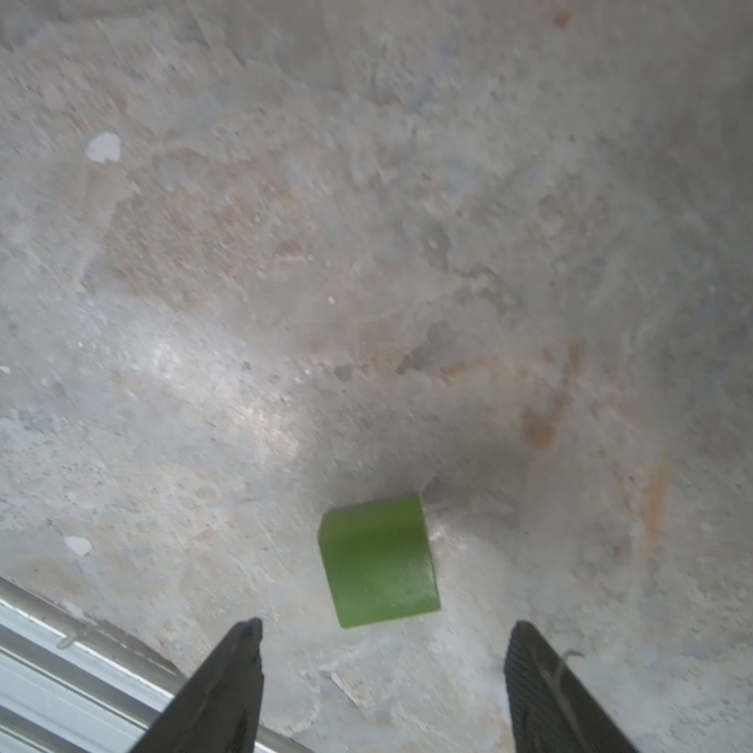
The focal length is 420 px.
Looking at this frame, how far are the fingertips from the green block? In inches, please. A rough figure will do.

1 inch

